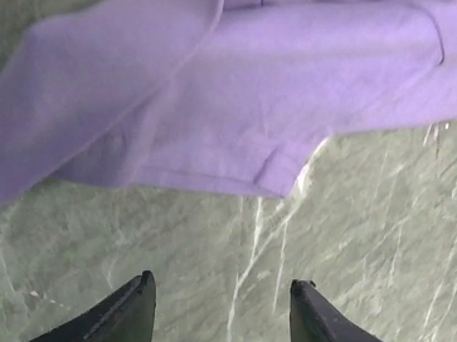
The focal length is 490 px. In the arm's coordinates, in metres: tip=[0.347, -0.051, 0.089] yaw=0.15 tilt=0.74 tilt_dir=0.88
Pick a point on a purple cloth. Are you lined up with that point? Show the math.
Purple cloth: pixel (281, 38)
Spot straight below the gripper: (124, 208)
Gap right in the picture ~ 0.050 m
Gap up in the picture ~ 0.068 m
Picture right, in the arm's axes = (cos(yaw), sin(yaw)) = (cos(0.15), sin(0.15)) = (0.989, 0.149)
Picture up, in the arm's axes = (-sin(yaw), cos(yaw)) = (-0.149, 0.989)
Move = gap right * picture right + gap up * picture up = 0.050 * (0.989, 0.149) + 0.068 * (-0.149, 0.989) = (0.039, 0.075) m
New position = tip + move = (0.347, -0.051) + (0.039, 0.075) = (0.386, 0.024) m
Distance to move = sqrt(0.039**2 + 0.075**2) = 0.085 m
Lined up (within 0.02 m)? 0.085 >= 0.02, so no
